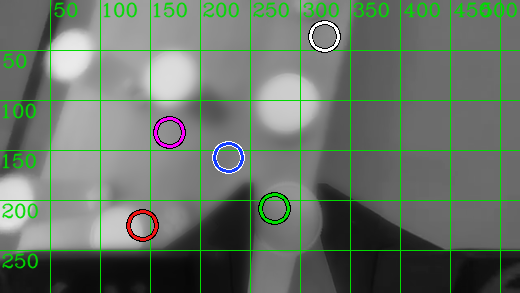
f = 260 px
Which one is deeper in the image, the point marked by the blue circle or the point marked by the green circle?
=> The more distant is the point marked by the blue circle.
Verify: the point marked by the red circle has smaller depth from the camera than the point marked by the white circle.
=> yep
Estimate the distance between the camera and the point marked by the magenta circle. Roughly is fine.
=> Estimated at 19 cm.
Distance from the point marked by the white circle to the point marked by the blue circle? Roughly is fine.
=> Approximately 11 cm.
